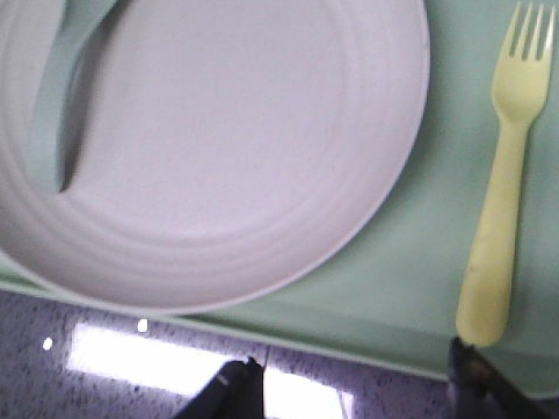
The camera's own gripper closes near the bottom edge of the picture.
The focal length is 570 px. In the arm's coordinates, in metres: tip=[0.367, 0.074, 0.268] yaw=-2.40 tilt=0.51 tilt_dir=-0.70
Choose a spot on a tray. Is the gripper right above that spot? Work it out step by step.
Tray: pixel (377, 306)
Where the gripper would land: (376, 358)
Error right in the image ≈ 0.000 m
Error up in the image ≈ 0.023 m
Image right, in the arm's axes = (cos(yaw), sin(yaw)) = (cos(-2.40), sin(-2.40)) = (-0.737, -0.675)
Image up, in the arm's axes = (-sin(yaw), cos(yaw)) = (0.675, -0.737)
Move = error right × image right + error up × image up = 0.000 × (-0.737, -0.675) + 0.023 × (0.675, -0.737) = (0.016, -0.017) m
Target = tip + move = (0.367, 0.074) + (0.016, -0.017) = (0.383, 0.057) m
Distance to move = √(0.016² + (-0.017)²) = 0.023 m
Lined up (within 0.02 m)? 0.023 ≥ 0.02, so no
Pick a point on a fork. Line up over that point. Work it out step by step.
Fork: pixel (522, 70)
Where the gripper would land: (376, 358)
Error right in the image ≈ 0.070 m
Error up in the image ≈ 0.128 m
Image right, in the arm's axes = (cos(yaw), sin(yaw)) = (cos(-2.40), sin(-2.40)) = (-0.737, -0.675)
Image up, in the arm's axes = (-sin(yaw), cos(yaw)) = (0.675, -0.737)
Move = error right × image right + error up × image up = 0.070 × (-0.737, -0.675) + 0.128 × (0.675, -0.737) = (0.035, -0.142) m
Target = tip + move = (0.367, 0.074) + (0.035, -0.142) = (0.402, -0.068) m
Distance to move = √(0.035² + (-0.142)²) = 0.146 m
Lined up before moving (within 0.02 m)? 0.146 ≥ 0.02, so no
